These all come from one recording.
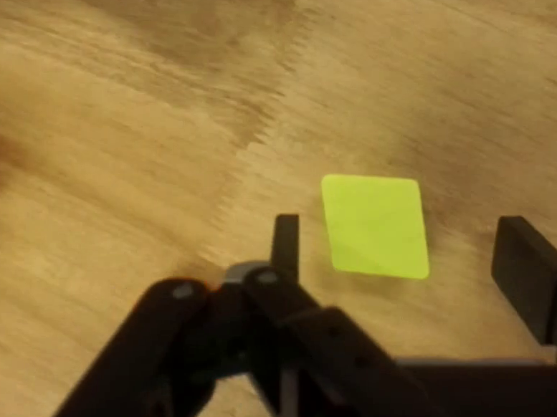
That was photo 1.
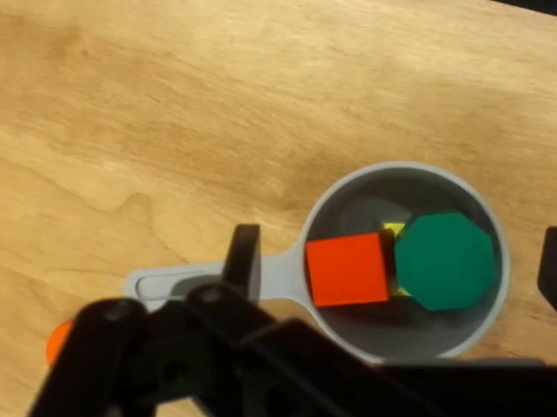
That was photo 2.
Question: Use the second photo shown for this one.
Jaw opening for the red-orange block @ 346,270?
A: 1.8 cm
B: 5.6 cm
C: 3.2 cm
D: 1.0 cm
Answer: C

